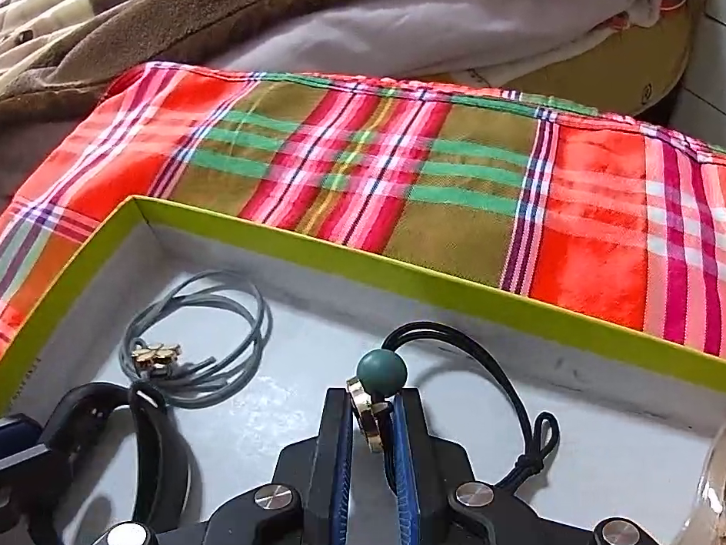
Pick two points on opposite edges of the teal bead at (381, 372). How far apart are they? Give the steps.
Physical span ~ 1.2 cm
Edges: (365, 389), (399, 355)
Apparent span = sqrt((399 - 365)**2 + (389 - 355)**2) = 48 px
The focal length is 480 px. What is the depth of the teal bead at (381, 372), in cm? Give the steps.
Distance from the camera = focal length * physical span / apparent span = 480 * 1.2 / 48 = 12.0 cm
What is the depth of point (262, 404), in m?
0.139
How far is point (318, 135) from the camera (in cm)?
20.9
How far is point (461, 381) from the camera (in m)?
0.136
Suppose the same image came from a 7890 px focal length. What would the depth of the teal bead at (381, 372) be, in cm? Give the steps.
Distance from the camera = focal length * physical span / apparent span = 7890 * 1.2 / 48 = 197.2 cm
